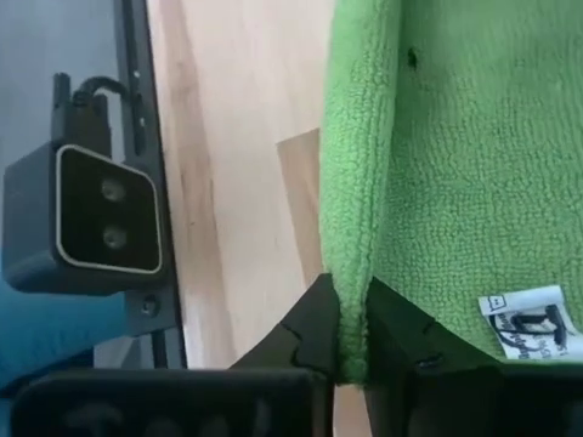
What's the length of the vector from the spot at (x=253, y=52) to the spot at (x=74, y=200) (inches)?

3.9 inches

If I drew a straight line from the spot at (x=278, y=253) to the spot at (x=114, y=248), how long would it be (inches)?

2.3 inches

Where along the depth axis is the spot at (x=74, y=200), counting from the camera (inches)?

5.0 inches

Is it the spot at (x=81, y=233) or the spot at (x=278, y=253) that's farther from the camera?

the spot at (x=278, y=253)

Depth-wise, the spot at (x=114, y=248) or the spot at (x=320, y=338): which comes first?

the spot at (x=320, y=338)

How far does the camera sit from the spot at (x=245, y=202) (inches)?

6.2 inches

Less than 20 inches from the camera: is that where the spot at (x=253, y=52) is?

yes

